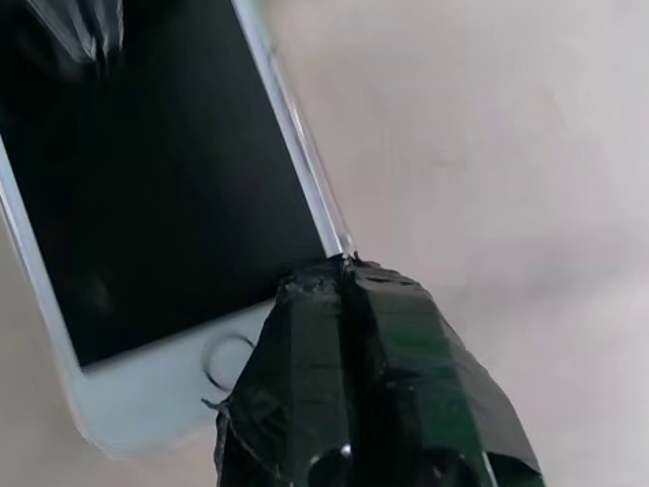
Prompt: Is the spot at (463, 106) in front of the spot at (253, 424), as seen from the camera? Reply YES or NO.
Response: NO

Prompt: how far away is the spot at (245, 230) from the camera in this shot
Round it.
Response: ~0.10m

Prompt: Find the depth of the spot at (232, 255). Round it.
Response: ~0.10m

